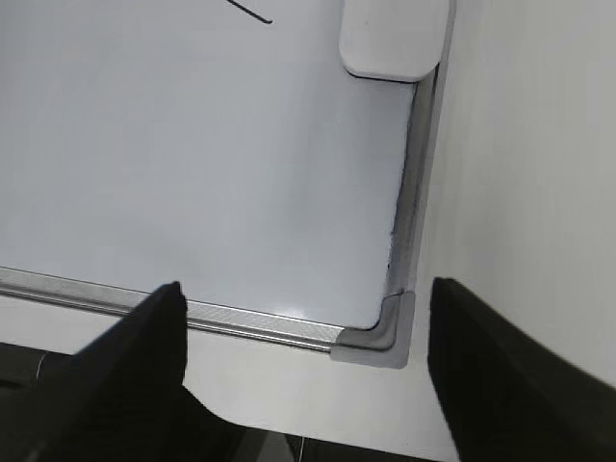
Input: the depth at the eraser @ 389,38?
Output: The estimated depth of the eraser @ 389,38 from the camera is 12.0in.
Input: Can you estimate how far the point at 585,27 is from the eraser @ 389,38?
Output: From the eraser @ 389,38 to the point at 585,27 it is 5.1in.
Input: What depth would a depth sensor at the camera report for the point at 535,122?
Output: The scene depth at the point at 535,122 is 12.2in.
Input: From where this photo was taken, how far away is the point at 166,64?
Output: The depth of the point at 166,64 is 12.5in.
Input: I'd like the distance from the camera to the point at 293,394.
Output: The camera sees the point at 293,394 at a depth of 12.1in.
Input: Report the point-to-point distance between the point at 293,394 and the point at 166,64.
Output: Straight-line distance, the point at 293,394 to the point at 166,64: 9.2in.
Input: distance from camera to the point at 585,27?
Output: The point at 585,27 lies at roughly 12.2in from the camera.
